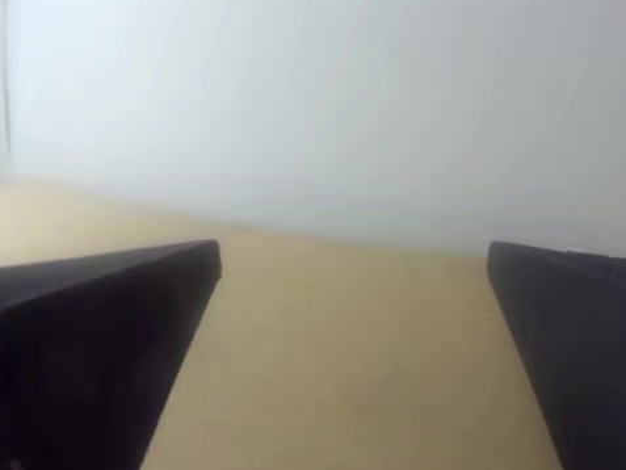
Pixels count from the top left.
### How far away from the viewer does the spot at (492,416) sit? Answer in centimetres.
Around 29.3 centimetres

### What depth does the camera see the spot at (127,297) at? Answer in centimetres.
Around 7.7 centimetres

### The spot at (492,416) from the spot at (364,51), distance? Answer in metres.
Around 0.532 metres

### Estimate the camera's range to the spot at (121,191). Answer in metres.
Around 0.932 metres

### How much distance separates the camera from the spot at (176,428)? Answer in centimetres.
Around 29.2 centimetres

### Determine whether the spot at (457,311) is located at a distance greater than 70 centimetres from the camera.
No

